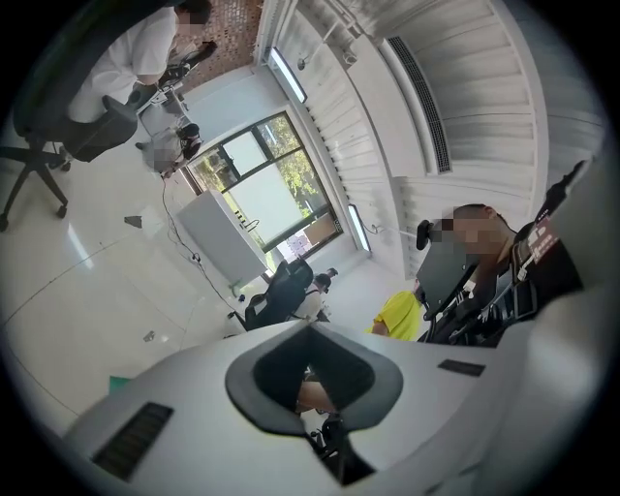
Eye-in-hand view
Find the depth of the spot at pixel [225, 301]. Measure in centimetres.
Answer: Roughly 211.0 cm.
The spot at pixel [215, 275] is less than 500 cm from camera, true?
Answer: Yes.
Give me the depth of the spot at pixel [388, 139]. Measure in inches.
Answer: Roughly 82.1 in.
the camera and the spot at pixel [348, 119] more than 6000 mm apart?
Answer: No.
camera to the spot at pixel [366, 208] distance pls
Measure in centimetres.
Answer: Roughly 476.8 cm.
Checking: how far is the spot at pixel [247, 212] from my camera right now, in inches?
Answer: Roughly 183.3 in.
